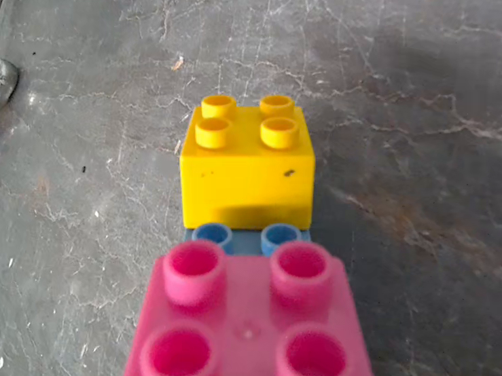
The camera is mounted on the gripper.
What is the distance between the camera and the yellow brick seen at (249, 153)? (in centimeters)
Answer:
10.9 centimeters
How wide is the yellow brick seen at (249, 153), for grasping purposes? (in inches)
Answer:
1.2 inches
